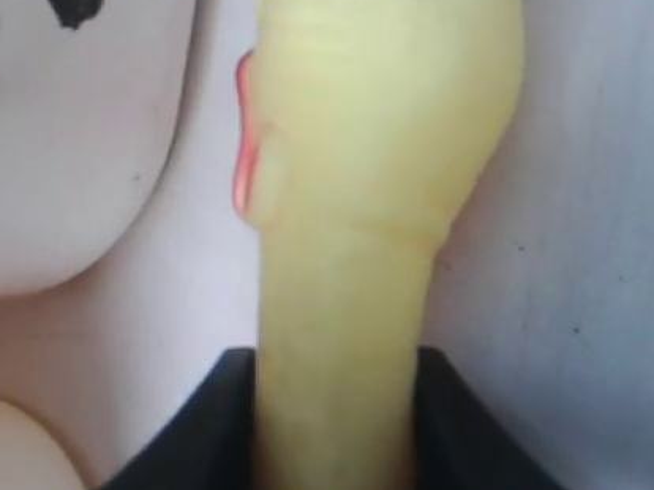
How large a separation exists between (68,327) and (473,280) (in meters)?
0.100

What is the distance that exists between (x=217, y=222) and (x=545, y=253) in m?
0.068

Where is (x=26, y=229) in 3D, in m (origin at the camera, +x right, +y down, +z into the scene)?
(-0.056, -0.003, 0.145)

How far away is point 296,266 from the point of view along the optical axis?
96 millimetres

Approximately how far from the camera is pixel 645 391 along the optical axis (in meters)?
0.113

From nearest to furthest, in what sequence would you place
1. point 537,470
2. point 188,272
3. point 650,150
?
point 537,470, point 650,150, point 188,272

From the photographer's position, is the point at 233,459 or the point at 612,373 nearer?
the point at 233,459

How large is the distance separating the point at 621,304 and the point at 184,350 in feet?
0.284

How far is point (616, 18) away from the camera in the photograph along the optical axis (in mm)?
118

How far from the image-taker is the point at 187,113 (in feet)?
0.544

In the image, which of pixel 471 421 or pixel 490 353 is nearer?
pixel 471 421

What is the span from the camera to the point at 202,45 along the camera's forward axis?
165 mm

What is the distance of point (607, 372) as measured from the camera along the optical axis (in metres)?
0.116

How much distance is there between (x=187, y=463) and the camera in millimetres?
84

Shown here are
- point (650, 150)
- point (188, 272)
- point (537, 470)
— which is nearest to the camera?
point (537, 470)

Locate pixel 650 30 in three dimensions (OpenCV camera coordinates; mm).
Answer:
(48, -32, 115)

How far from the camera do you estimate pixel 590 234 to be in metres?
0.118

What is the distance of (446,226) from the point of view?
10.2 centimetres

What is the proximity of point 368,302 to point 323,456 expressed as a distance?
0.019m

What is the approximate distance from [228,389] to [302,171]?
0.030 metres

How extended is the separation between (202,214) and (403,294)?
7.4cm

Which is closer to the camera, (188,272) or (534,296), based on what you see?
(534,296)

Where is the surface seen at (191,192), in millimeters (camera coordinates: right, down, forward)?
(-28, -11, 163)
